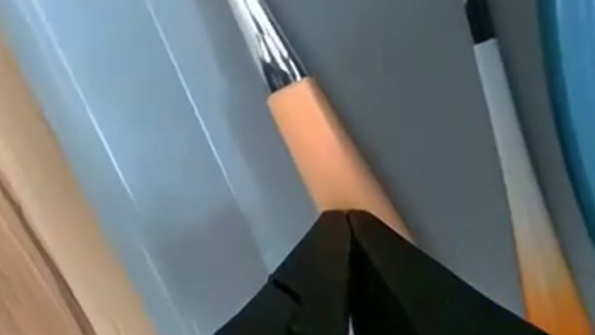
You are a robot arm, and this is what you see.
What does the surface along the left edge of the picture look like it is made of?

Light brown wood

The point at (255, 34) is how far from the camera in mm? Roughly is fine.

112 millimetres.

Find the distance between point (529, 56) and the camera. Report lengths in mm. Roughly is fine.

102 millimetres.

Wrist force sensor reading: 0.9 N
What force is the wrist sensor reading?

0.9 N

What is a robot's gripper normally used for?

It is used for grasping and holding objects so the robot can move them.

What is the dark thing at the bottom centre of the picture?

The black gripper

